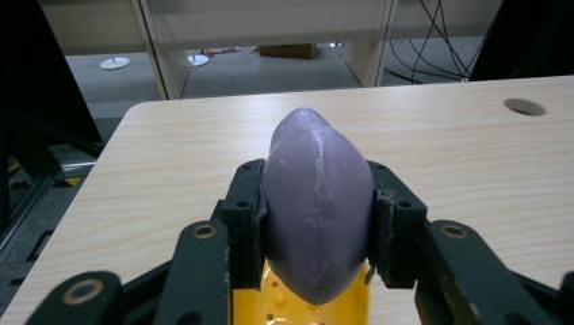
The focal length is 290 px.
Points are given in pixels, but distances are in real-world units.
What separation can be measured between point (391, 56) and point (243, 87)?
1159 millimetres

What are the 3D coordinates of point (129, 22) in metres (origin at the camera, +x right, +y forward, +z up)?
(-0.963, 1.778, 0.857)

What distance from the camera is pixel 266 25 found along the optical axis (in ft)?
5.203

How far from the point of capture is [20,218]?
1.075m

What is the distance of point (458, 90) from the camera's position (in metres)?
0.467

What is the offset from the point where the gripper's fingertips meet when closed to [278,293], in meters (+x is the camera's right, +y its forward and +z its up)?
(-0.015, 0.071, -0.075)

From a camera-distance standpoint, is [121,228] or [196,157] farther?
[196,157]

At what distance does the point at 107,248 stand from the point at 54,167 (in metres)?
1.277

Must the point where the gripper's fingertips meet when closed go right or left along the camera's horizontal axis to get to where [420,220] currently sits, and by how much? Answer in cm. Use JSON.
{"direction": "right", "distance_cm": 2.3}

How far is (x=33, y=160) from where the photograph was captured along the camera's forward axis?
1131mm

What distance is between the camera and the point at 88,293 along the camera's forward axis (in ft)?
0.169

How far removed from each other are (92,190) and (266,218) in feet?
0.914

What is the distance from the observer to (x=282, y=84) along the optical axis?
225.4cm

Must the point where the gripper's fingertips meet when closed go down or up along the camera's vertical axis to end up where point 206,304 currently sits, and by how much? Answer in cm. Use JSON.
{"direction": "down", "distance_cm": 1.6}

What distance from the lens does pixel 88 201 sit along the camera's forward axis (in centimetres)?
27.7

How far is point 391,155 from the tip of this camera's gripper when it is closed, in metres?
0.246

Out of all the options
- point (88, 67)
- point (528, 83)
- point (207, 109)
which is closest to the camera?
point (207, 109)

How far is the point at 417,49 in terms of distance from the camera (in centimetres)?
221.4

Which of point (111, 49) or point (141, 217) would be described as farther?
point (111, 49)

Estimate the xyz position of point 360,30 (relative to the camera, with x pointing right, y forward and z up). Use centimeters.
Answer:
(38.6, 153.5, 69.4)

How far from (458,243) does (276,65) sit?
2652mm

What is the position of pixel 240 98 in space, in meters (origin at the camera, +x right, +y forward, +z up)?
(-0.070, 0.440, 0.097)

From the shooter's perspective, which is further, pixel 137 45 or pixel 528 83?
pixel 137 45

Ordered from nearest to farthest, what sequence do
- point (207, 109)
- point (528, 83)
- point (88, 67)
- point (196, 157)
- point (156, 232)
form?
1. point (156, 232)
2. point (196, 157)
3. point (207, 109)
4. point (528, 83)
5. point (88, 67)

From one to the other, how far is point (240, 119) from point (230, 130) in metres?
0.027

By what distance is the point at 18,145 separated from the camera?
3.541 feet

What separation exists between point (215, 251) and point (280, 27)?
169.4cm
